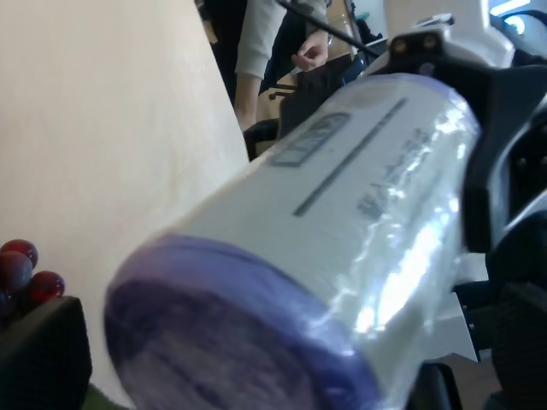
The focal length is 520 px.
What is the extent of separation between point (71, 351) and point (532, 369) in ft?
0.301

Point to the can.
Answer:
(342, 196)

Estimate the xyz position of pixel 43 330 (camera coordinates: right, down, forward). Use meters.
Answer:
(-0.044, 0.023, 0.099)

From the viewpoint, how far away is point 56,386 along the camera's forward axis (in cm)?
10.1

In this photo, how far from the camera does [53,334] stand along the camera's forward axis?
0.100 m

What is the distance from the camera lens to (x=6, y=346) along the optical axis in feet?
0.304

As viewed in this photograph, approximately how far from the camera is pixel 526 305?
0.104m

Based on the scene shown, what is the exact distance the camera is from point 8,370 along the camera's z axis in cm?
8.6

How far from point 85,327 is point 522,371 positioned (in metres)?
0.092

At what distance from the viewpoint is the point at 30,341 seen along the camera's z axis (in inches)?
3.72

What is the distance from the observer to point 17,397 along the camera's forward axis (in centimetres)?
8.7

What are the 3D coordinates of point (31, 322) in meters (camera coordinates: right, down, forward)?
(-0.047, 0.023, 0.102)

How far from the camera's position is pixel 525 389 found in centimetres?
10.6
